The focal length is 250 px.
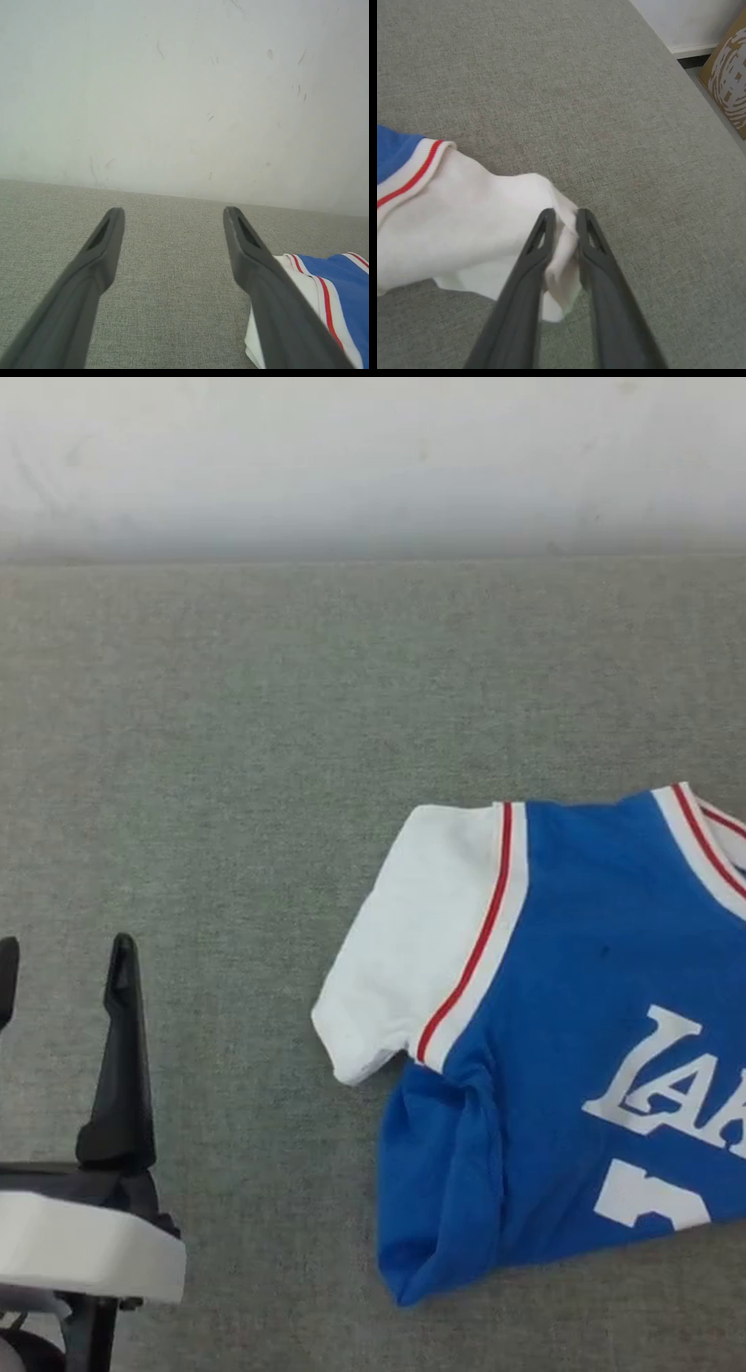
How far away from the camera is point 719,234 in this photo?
163 mm

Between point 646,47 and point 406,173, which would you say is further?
point 646,47

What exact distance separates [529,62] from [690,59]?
67.9 centimetres

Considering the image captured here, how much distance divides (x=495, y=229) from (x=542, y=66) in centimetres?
13.9

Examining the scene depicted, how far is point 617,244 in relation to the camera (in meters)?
0.15

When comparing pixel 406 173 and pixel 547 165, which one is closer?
pixel 406 173

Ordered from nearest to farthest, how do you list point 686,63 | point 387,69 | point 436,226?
point 436,226 → point 387,69 → point 686,63

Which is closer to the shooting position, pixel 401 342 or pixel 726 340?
pixel 401 342

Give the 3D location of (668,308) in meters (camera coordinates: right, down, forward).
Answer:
(0.060, 0.069, 0.139)

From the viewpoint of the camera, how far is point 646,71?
0.713 feet

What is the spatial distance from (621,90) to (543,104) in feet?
0.22

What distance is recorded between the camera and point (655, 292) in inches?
5.55

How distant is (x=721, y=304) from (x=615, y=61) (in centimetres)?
19.5

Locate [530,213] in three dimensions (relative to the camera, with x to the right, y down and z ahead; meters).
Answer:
(-0.015, 0.014, 0.121)

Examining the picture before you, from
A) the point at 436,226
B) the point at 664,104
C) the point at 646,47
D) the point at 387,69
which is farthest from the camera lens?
the point at 646,47

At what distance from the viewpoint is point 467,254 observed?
0.347 feet

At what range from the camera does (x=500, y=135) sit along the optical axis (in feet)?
0.53

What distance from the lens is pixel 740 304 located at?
0.15m

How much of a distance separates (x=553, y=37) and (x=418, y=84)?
117mm

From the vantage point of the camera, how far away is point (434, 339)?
0.12 m

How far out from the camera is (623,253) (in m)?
0.15

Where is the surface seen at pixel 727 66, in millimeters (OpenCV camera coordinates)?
(419, -298, 621)

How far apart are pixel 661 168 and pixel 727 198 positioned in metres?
0.05
